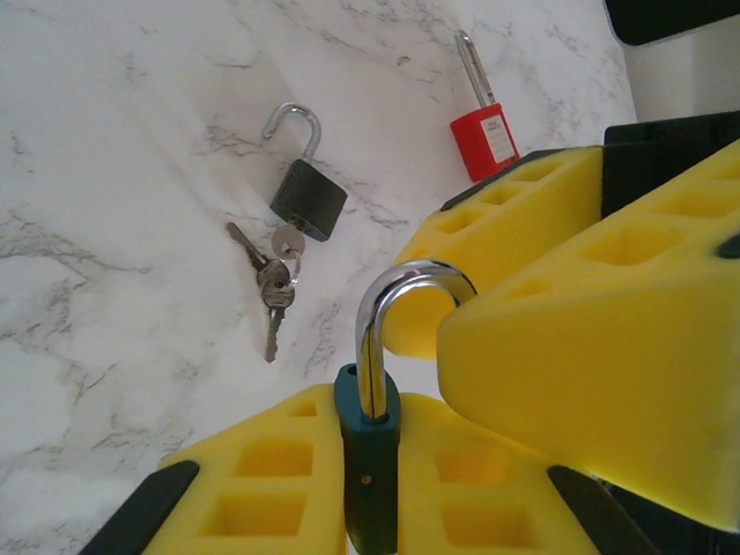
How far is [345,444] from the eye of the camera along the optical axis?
0.074 m

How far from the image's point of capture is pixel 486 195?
10.9 cm

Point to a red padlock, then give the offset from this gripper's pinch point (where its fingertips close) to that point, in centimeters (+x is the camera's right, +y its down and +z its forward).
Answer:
[483,140], offset (7.6, -12.0, 20.7)

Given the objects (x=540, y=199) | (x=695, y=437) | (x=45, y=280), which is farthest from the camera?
(x=45, y=280)

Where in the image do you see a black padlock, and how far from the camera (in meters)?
(309, 198), 0.215 meters

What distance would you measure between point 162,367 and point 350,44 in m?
0.202

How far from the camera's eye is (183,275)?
18.6 cm

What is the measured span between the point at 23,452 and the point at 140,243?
8.0cm

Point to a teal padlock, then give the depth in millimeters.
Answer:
(370,464), 74 millimeters

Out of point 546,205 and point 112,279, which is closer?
point 546,205

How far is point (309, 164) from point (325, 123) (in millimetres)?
37

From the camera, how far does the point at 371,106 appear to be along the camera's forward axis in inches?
10.49

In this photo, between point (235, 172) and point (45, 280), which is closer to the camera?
point (45, 280)

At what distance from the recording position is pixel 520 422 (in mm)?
62

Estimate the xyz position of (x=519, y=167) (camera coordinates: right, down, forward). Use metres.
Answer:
(0.038, -0.028, 0.114)

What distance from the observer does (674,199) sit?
0.067 m

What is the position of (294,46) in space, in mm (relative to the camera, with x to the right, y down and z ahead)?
(-39, -120, 235)

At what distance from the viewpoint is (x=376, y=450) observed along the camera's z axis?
73 mm

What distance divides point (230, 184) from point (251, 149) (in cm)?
2.1

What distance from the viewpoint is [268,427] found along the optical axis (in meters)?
0.075
